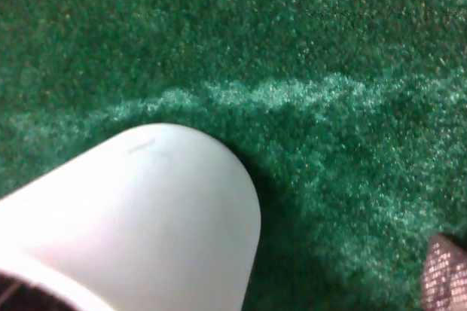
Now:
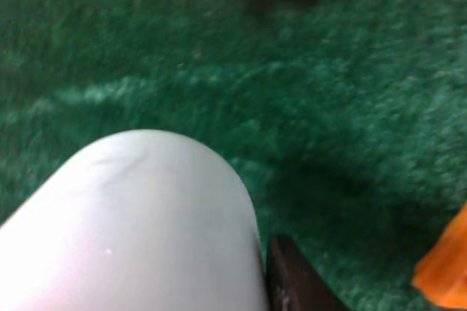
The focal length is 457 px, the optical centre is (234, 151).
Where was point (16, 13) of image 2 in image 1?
out of view
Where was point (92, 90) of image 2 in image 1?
[267, 86]
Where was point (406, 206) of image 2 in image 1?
out of view
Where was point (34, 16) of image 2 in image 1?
out of view
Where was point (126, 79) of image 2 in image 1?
[333, 76]
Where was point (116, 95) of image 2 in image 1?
[306, 100]
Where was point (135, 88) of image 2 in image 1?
[343, 93]
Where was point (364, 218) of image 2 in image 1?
out of view
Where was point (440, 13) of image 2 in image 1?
out of view
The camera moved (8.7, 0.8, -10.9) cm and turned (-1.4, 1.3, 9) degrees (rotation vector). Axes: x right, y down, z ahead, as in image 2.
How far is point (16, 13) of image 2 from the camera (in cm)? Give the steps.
Match in image 1: out of view, so can't triangulate
Estimated depth ≈ 25.7 cm
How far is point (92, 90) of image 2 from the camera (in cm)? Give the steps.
Match in image 1: (267, 86)
Lens distortion: small
Corrected for the turn = (267, 86) rotated by (1.4, -1.3, -9) degrees = (245, 71)
Parallax in x = 245 - 92 = 153 px
Pixels from centre = 245 - 234 = 11 px
Depth = (focal length · move right - pixels from centre · move ahead) / parallax = (457 · 8.7 - 11 · (-10.9)) / 153 = (3975.9 - (-119.9)) / 153 = 4095.8 / 153 = 26.8 cm
